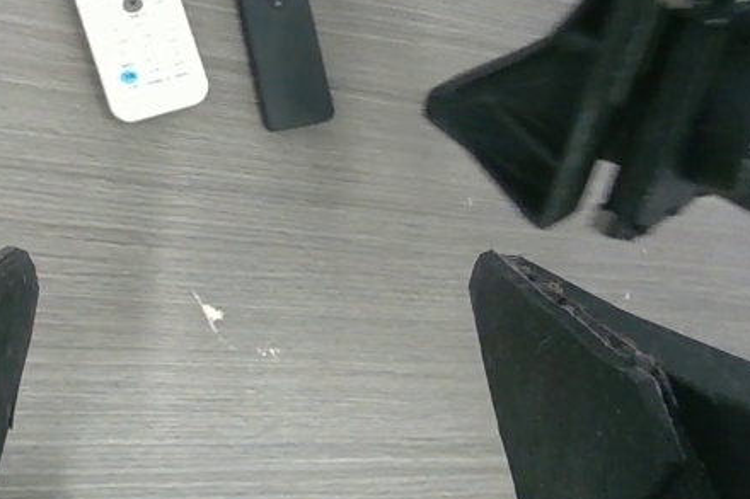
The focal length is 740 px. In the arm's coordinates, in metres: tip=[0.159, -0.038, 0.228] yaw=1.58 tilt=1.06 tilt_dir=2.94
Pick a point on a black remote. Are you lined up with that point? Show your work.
Black remote: at (278, 26)
Where the gripper would land if lowered straight down: (114, 277)
Offset right in the image: about 0.080 m
Offset up in the image: about 0.132 m
Image right, in the arm's axes = (cos(yaw), sin(yaw)) = (cos(1.58), sin(1.58)) = (-0.009, 1.000)
Image up, in the arm's axes = (-sin(yaw), cos(yaw)) = (-1.000, -0.009)
Move = offset right * image right + offset up * image up = 0.080 * (-0.009, 1.000) + 0.132 * (-1.000, -0.009) = (-0.133, 0.079) m
New position = tip + move = (0.159, -0.038) + (-0.133, 0.079) = (0.026, 0.041) m
Length of the move = sqrt((-0.133)^2 + 0.079^2) = 0.155 m
Lined up (within 0.02 m)? 0.155 >= 0.02, so no
